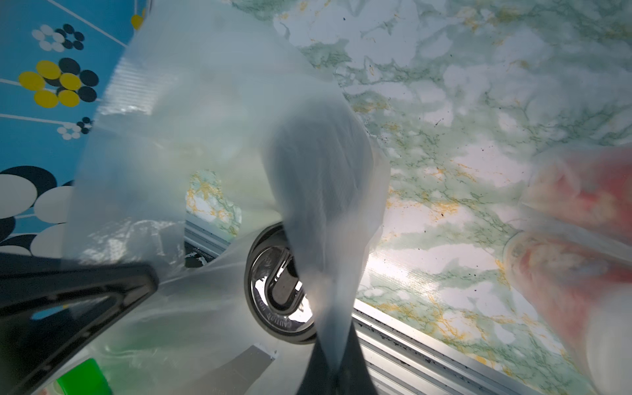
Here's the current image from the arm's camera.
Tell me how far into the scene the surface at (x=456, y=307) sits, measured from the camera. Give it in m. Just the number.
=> 0.315
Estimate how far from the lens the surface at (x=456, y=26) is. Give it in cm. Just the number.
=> 28.6
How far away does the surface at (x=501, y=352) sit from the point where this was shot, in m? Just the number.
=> 0.305
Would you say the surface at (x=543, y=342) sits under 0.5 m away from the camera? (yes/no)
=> yes
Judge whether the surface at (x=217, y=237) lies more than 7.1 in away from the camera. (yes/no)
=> yes
